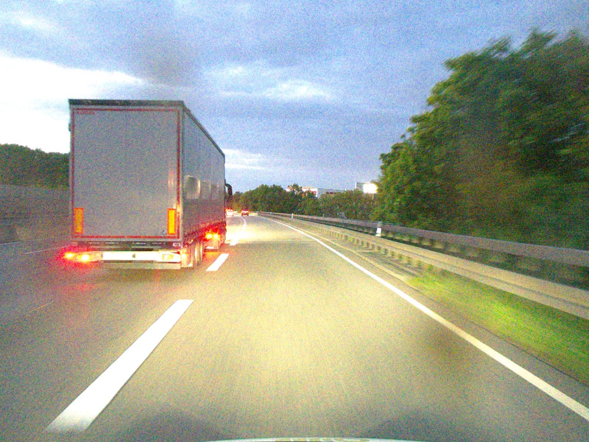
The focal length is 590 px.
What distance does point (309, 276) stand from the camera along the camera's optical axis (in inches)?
581

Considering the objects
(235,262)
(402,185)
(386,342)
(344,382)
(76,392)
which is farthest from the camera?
(402,185)

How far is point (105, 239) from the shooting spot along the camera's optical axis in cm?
1195

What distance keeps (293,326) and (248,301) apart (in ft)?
7.62

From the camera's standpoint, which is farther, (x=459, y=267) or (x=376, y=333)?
(x=459, y=267)

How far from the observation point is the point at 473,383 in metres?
5.59

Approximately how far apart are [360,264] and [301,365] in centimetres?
1242

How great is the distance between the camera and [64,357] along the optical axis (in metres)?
6.45

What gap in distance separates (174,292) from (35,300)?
8.23 ft

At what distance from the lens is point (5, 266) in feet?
54.4

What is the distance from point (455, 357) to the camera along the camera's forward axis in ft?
21.5

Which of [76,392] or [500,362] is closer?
[76,392]

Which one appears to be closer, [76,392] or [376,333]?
[76,392]

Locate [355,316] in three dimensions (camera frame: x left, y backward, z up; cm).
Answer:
(-93, -917, -140)

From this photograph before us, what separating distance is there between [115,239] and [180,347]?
18.8ft

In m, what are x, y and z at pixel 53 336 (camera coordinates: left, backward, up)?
(3.05, -7.51, -1.39)

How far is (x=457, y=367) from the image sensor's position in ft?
20.2

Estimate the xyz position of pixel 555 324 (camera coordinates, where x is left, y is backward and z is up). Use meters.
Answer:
(-3.28, -7.49, -1.24)

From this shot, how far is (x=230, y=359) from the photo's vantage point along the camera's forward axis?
638cm

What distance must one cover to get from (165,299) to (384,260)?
9029 millimetres

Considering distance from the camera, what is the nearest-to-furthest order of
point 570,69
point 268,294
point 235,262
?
point 268,294 < point 235,262 < point 570,69

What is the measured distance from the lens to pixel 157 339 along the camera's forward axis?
737 centimetres

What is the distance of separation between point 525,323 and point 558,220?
27.2 ft
